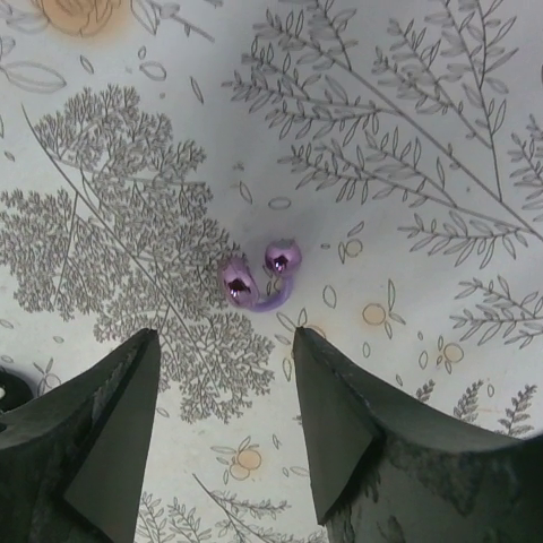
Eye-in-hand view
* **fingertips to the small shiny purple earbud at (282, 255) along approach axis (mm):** 31
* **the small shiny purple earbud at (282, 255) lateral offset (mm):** 19 to the right
